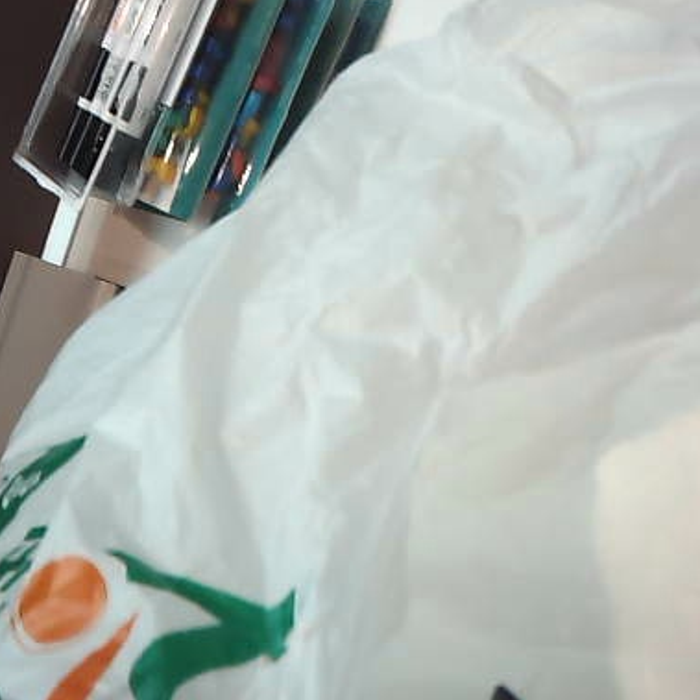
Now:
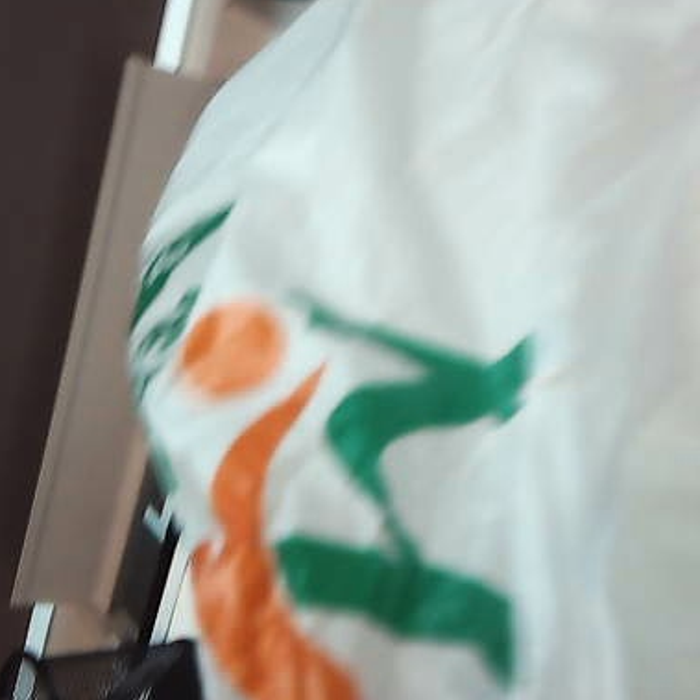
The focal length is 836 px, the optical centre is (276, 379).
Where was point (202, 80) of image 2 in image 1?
[85, 273]
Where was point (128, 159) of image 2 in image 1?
[6, 344]
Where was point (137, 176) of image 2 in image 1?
[14, 359]
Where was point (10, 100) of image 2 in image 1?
out of view
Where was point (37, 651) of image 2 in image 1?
out of view
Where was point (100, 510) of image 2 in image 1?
out of view
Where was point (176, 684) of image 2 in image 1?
out of view
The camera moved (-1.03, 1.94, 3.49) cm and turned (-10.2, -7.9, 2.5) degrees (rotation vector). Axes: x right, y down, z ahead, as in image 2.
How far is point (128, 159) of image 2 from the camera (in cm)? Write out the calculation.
In image 1: (6, 344)
Lens distortion: small
With the camera's turn undone = (6, 344) rotated by (10.2, 7.9, -2.5) degrees = (120, 205)
Shift in y = 205 − 159 = 46 px
Pixels from centre = 205 − 379 = -174 px
Depth = (focal length × move down − pixels from centre × move ahead) / shift = (836 × 1.94 − (-174) × 3.49) / 46 = (1621.84 − (-607.26)) / 46 = 2229.1 / 46 = 48.5 cm
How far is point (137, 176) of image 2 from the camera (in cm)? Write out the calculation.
In image 1: (14, 359)
Lens distortion: small
With the camera's turn undone = (14, 359) rotated by (10.2, 7.9, -2.5) degrees = (129, 220)
Shift in y = 220 − 176 = 44 px
Pixels from centre = 220 − 379 = -159 px
Depth = (focal length × move down − pixels from centre × move ahead) / shift = (836 × 1.94 − (-159) × 3.49) / 44 = (1621.84 − (-554.91)) / 44 = 2176.75 / 44 = 49.5 cm
